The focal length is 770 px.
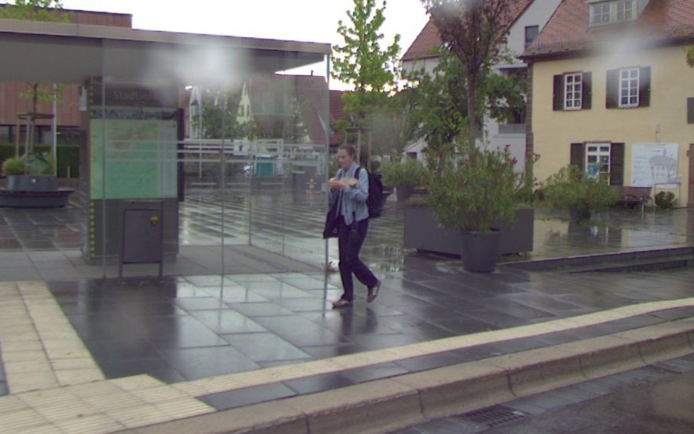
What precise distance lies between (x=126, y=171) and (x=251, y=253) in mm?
2365

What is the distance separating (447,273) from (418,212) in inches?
98.8

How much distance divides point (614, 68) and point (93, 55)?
28.7 m

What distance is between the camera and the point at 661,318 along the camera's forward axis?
27.0 feet

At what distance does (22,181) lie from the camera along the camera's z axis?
19831 millimetres

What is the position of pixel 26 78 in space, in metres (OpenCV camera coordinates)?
(-4.23, -1.76, 9.86)

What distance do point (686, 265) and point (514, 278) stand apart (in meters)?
5.44

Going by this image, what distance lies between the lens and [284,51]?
1007cm

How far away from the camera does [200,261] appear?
10.6 metres

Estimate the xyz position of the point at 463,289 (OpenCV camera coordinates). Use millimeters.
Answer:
(1367, 827, 9279)

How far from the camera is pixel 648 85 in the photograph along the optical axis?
31869 mm

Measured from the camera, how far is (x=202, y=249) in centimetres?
1188

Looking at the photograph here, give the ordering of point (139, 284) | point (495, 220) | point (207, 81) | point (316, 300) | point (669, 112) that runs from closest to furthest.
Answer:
1. point (316, 300)
2. point (139, 284)
3. point (207, 81)
4. point (495, 220)
5. point (669, 112)

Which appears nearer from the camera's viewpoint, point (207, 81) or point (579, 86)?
point (207, 81)

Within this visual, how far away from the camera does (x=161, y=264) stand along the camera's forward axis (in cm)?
947

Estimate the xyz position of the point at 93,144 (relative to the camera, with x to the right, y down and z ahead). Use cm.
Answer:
(-336, -93, 1000)

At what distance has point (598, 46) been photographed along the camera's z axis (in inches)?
1307

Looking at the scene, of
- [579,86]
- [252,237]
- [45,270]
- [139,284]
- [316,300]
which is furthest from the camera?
[579,86]

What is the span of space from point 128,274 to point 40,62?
2782mm

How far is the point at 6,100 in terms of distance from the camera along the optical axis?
141 ft

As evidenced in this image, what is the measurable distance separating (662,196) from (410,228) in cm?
2101

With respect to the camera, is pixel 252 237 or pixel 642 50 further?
pixel 642 50

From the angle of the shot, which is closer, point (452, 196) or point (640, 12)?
point (452, 196)
